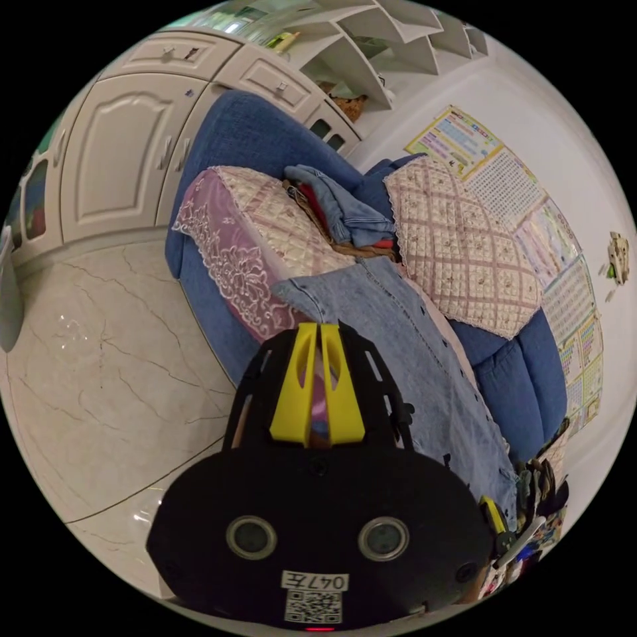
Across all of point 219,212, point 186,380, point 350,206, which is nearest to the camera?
point 219,212

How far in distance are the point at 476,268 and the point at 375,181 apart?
1919 mm

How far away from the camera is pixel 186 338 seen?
77.87 inches

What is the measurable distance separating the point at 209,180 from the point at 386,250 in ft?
6.73

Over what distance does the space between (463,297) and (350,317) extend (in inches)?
80.37

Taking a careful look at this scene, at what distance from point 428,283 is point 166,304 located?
3.54 metres

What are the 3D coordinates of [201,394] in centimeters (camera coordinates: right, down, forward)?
(-142.8, 80.0, 180.9)

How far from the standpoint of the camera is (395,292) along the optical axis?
155.7 centimetres

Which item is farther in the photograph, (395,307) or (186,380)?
(186,380)

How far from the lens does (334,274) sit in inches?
44.40

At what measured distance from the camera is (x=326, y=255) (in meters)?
1.26

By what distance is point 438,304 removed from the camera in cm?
222.3

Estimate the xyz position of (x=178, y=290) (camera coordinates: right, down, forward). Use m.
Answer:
(-2.087, -0.501, 2.159)

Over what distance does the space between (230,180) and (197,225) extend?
463 mm

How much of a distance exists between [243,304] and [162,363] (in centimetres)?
160.5

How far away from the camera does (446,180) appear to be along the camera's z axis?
6.160ft

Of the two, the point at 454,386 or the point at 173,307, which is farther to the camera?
the point at 173,307

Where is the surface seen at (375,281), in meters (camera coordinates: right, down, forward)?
(0.409, -0.350, 1.410)

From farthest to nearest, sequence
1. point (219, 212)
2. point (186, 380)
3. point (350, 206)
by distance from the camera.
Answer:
point (186, 380), point (350, 206), point (219, 212)

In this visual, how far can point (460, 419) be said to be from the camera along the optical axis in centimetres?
119.4

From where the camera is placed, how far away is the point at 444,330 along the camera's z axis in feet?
6.71

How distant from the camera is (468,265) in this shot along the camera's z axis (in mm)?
1947

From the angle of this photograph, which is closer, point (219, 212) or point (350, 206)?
point (219, 212)
